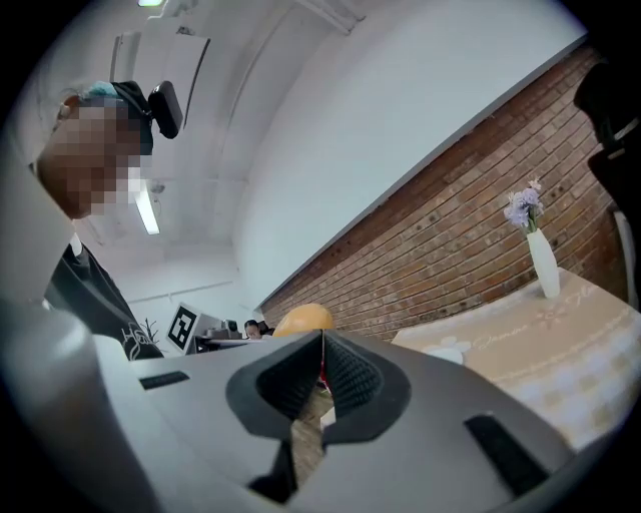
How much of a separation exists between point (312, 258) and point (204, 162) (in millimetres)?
1984

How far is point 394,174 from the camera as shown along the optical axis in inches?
25.95

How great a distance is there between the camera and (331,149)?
2.964ft

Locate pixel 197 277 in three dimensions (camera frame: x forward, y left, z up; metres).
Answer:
(2.506, 2.478, -0.420)

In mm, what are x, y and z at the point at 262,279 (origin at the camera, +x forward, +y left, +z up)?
(2058, 845, -329)

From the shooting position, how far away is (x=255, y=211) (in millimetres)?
1942

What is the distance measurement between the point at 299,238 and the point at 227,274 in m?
2.459

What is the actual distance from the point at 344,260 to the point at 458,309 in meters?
0.804

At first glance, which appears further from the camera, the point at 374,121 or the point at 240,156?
the point at 240,156

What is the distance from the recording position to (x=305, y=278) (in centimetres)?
154.1

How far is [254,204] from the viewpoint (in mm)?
1953

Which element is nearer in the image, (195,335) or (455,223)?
(195,335)

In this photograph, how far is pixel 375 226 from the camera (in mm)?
923

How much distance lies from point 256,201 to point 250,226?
0.446 metres

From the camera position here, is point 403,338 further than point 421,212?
No

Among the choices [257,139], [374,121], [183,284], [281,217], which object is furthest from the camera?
[183,284]

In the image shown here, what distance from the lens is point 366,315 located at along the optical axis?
105.5cm

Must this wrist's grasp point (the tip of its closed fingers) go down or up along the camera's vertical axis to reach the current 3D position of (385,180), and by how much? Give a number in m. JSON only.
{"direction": "up", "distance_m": 0.438}

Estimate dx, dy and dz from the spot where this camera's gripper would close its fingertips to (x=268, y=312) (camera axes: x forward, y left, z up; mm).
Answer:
(2415, 943, -946)

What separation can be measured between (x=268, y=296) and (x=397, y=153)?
2.110 metres

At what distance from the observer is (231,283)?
2851 mm

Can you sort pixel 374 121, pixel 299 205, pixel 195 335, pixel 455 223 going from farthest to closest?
pixel 299 205 > pixel 374 121 > pixel 455 223 > pixel 195 335

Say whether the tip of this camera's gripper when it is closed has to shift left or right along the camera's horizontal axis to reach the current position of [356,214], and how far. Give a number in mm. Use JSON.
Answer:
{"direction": "right", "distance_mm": 204}

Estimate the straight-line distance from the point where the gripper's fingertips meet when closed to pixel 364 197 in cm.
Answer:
82.6

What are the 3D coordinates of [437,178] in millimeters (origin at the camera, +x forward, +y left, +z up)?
(615, -585, 393)

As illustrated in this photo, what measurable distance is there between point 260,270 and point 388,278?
1.730 metres

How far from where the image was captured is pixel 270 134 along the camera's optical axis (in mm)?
1467
